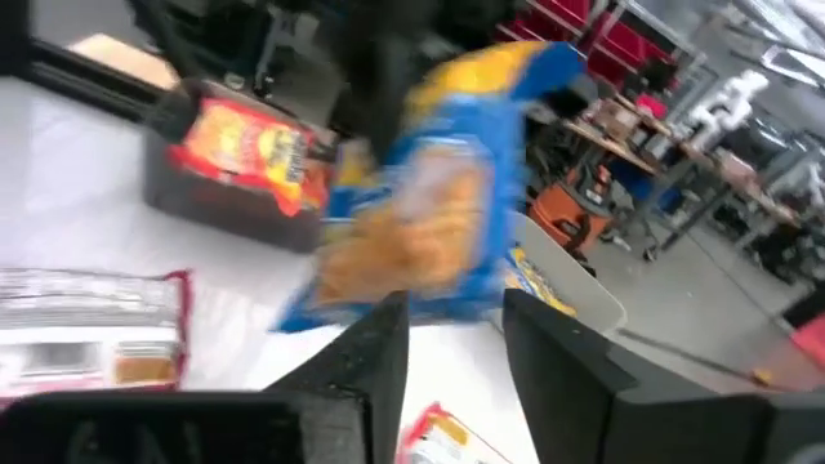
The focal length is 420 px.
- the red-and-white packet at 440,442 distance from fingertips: 24.2 centimeters
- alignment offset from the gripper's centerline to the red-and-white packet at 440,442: right 0.8 centimeters; down 19.8 centimeters
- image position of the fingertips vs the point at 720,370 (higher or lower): higher
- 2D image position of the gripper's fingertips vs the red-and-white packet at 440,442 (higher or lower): higher
